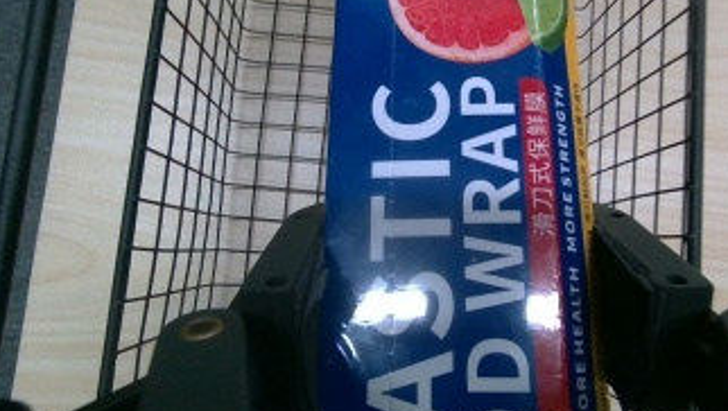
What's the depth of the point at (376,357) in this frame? From the lens, the point at (376,357) is about 7.9 centimetres away.
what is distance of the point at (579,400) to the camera Measured from the camera, the point at (579,400) is 7.3 centimetres away.
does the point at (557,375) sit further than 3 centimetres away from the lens yep
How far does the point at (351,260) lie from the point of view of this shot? From where the picture was taken, the point at (351,260) is about 8.3 centimetres away.
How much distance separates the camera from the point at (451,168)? Along the camera's viewing axis, the point at (451,168) is 8.4 centimetres out.
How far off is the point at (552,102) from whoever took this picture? Relative to the camera, the point at (552,102) sits at a depth of 8.5 centimetres.
